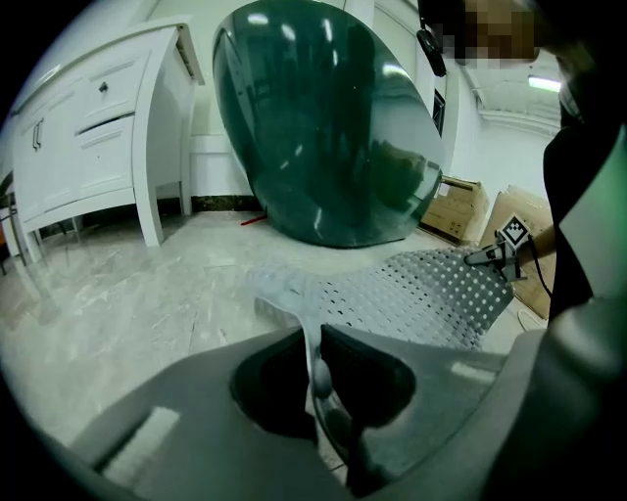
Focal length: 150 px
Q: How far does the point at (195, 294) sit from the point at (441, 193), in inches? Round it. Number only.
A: 65
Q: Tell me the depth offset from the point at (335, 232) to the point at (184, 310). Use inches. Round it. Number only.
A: -11
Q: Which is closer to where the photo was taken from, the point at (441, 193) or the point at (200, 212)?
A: point at (200, 212)
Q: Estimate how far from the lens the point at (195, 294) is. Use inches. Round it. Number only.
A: 9
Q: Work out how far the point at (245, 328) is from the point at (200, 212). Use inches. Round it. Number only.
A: 32
